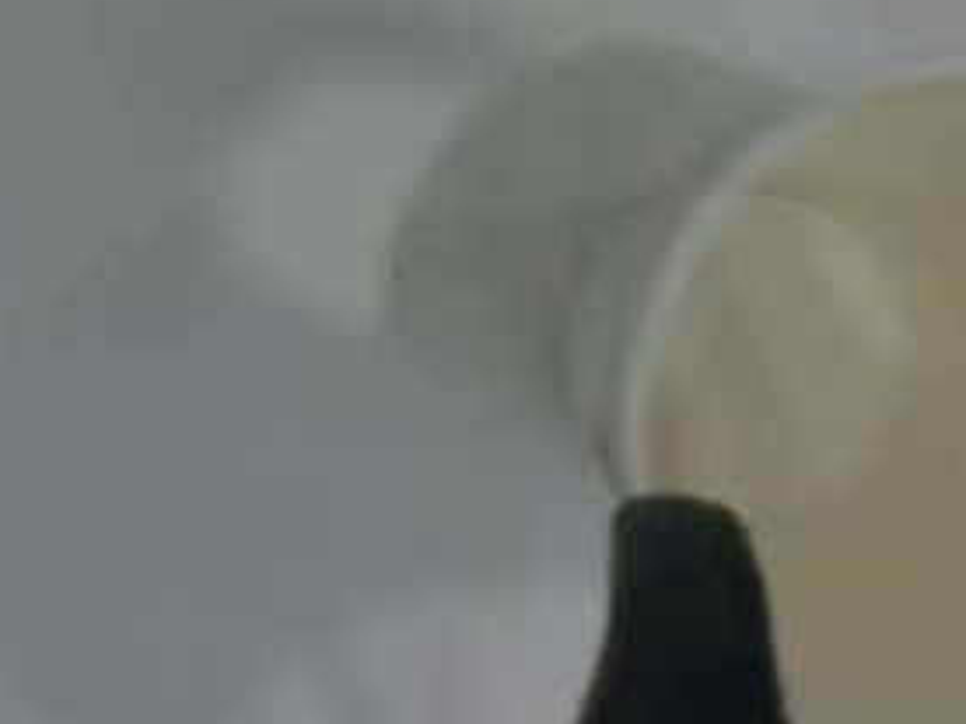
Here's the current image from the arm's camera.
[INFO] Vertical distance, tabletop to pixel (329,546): 0.0 inches
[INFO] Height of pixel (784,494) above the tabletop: 0.7 inches
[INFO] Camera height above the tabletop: 14.9 inches
